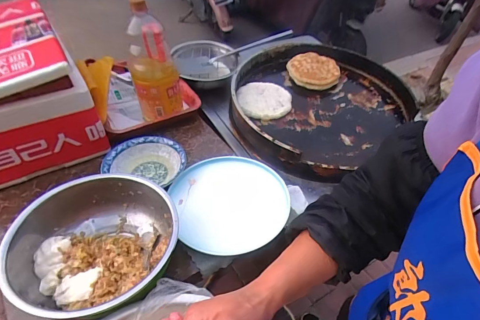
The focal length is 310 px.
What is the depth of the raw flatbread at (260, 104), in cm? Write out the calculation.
Endpoints: (236, 100), (292, 100)
Physical size ≈ 16.4 cm
Size in pixels = 292 - 236 = 56 px
Distance from the camera = focal length * physical size / size in pixels = 310 * 16.4 / 56 = 90.8 cm
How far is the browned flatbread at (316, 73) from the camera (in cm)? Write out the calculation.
Endpoints: (287, 71), (340, 71)
Physical size ≈ 17.6 cm
Size in pixels = 340 - 287 = 53 px
Distance from the camera = focal length * physical size / size in pixels = 310 * 17.6 / 53 = 102.9 cm
